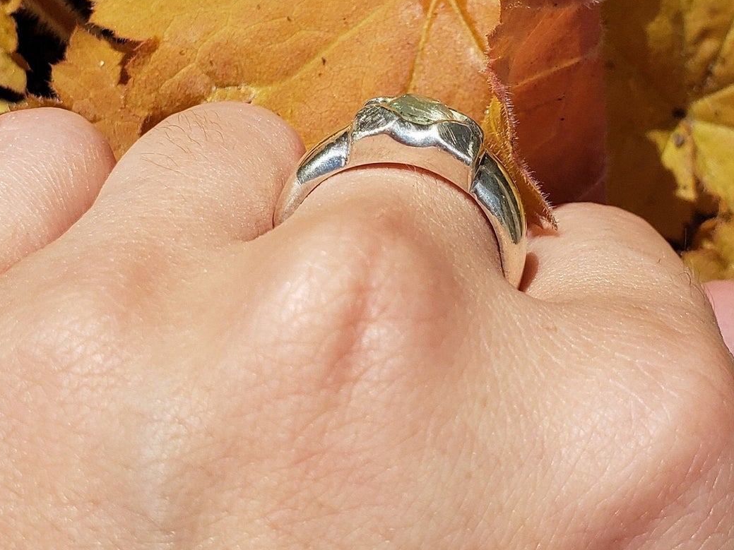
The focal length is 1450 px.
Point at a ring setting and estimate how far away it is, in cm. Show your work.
Position in the image: (423, 151)
Endpoints: (329, 136), (517, 193)
Apparent span = sqrt((517 - 329)^2 + (193 - 136)^2) = 196 px
Actual span ≈ 1.6 cm
Distance = focal length * actual span / apparent span = 1450 * 1.6 / 196 = 11.8 cm
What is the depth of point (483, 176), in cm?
11.7
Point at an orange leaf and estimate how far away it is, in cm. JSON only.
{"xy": [559, 52], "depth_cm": 13.0}
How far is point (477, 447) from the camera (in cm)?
10.6
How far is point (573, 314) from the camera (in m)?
0.112
